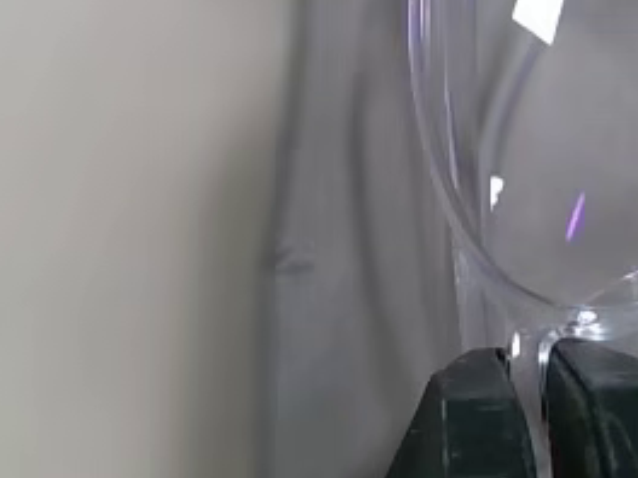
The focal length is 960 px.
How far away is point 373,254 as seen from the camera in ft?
0.428

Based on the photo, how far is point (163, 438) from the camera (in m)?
0.169

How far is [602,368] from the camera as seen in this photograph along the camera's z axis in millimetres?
84

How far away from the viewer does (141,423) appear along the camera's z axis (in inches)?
6.76

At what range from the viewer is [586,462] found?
2.86 inches

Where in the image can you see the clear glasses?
(615, 133)

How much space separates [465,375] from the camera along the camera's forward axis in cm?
8.7

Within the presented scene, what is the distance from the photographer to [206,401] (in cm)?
16.5

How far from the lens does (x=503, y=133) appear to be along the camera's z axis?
129 mm
